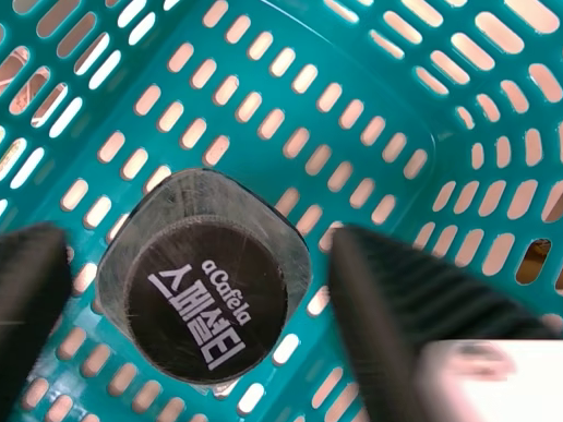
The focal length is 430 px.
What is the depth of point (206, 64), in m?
0.273
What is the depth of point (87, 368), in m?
0.258
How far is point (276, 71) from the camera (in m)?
0.275
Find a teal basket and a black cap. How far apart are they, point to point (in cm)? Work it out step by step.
Teal basket: pixel (382, 85), depth ≈ 27.7 cm
Black cap: pixel (204, 285), depth ≈ 10.0 cm
Gap in the image plane ≈ 14.1 cm
Depth gap = 27.7 - 10.0 = 17.7 cm
Total distance = sqrt(gap in the image plane^2 + depth gap^2) = sqrt(14.1^2 + 17.7^2) = 22.6 cm
